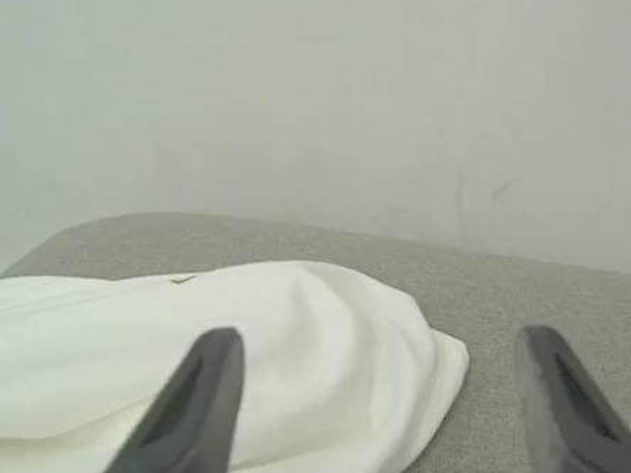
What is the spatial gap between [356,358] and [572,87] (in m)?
0.361

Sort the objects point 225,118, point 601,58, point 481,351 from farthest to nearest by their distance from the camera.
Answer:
1. point 225,118
2. point 601,58
3. point 481,351

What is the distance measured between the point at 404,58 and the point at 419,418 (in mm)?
360

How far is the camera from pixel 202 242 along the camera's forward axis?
488 millimetres

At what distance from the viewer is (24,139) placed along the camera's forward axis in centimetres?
71.4

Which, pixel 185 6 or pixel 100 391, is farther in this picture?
pixel 185 6

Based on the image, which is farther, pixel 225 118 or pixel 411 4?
pixel 225 118

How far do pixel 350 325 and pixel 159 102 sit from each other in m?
0.406

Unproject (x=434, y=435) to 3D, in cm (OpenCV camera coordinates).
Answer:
(5.2, 8.8, 30.3)

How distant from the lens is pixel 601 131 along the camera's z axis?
56.6cm

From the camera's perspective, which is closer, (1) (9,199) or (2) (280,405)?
(2) (280,405)

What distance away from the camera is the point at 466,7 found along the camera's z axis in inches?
21.59

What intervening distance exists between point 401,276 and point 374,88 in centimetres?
22.0

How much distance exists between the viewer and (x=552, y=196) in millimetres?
605

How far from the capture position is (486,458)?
293 mm

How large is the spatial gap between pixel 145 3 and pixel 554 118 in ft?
1.175

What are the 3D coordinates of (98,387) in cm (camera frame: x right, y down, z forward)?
(-8.2, 5.8, 28.0)

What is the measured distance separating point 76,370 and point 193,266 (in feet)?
0.552

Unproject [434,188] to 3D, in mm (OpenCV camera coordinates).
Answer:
(107, -43, 630)

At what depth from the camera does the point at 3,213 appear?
0.766m

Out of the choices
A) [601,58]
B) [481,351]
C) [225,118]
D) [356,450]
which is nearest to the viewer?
[356,450]

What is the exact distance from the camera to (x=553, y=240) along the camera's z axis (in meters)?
0.624

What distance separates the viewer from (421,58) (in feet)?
1.897
